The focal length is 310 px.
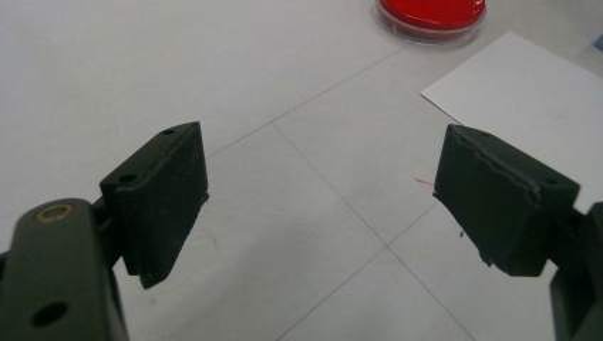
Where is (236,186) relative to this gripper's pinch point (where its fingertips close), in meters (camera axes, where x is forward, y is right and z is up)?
(0.047, -0.037, -0.013)

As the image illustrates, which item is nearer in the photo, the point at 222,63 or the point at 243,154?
the point at 243,154

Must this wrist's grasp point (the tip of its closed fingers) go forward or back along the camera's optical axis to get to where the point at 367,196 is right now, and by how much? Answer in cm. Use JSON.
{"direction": "forward", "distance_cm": 4.5}

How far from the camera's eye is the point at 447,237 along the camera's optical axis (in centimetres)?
14.2

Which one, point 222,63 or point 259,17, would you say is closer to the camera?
point 222,63

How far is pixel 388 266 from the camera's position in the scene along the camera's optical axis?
135 mm

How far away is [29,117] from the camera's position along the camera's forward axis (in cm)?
17.5

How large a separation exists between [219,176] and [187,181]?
0.221ft

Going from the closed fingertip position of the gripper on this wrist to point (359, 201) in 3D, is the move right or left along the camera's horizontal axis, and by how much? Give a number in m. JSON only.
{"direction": "right", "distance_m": 0.023}

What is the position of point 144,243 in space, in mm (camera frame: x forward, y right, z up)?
(72, -37, -17)

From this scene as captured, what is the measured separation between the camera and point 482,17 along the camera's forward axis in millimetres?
216

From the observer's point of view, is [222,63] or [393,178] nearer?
[393,178]

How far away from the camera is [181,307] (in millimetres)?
124

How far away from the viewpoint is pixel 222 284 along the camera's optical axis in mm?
130

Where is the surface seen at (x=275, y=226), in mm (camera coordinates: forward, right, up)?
(144, -12, -26)

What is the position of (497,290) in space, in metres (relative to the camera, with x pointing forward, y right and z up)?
(0.130, 0.083, -0.051)

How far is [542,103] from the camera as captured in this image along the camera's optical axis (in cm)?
18.9

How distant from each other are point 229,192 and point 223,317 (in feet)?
0.186

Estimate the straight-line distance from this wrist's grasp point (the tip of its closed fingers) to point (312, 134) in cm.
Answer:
6.7

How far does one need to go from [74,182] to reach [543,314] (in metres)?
0.221

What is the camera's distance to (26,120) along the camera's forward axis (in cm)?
17.4

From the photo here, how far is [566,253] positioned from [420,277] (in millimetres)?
78

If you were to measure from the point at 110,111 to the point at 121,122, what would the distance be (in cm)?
1.3

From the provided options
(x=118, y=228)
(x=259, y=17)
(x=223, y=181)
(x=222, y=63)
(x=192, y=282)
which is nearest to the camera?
(x=118, y=228)

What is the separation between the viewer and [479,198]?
77mm

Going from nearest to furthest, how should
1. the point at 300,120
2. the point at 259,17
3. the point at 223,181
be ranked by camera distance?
1. the point at 223,181
2. the point at 300,120
3. the point at 259,17
